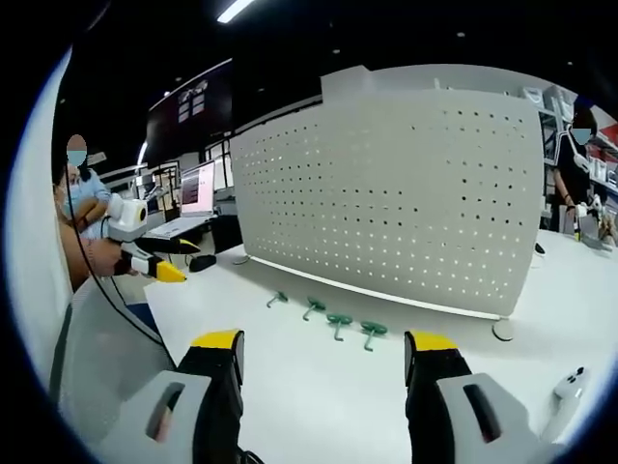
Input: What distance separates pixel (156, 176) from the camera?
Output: Approx. 370.8 centimetres.
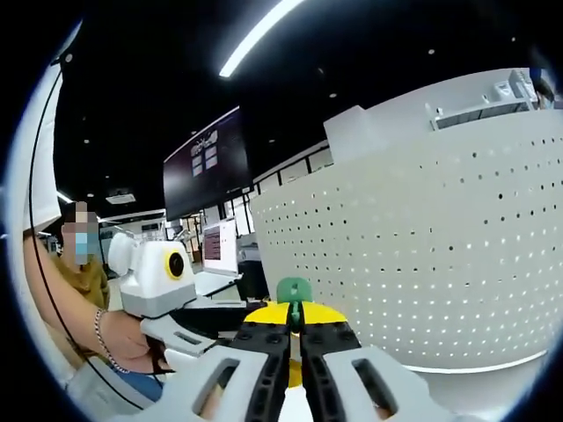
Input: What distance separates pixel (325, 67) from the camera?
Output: Approx. 181.2 centimetres.
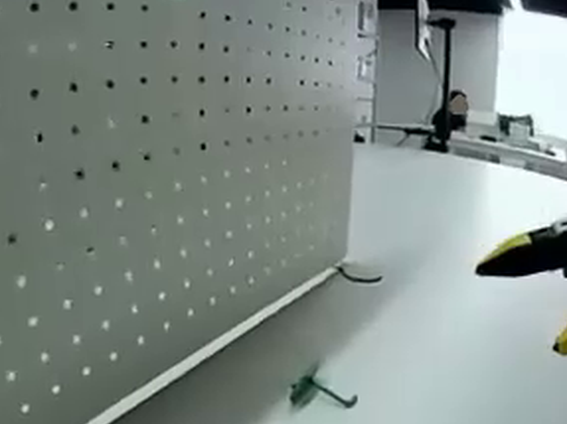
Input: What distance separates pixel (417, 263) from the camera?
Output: Approx. 56.1 centimetres.
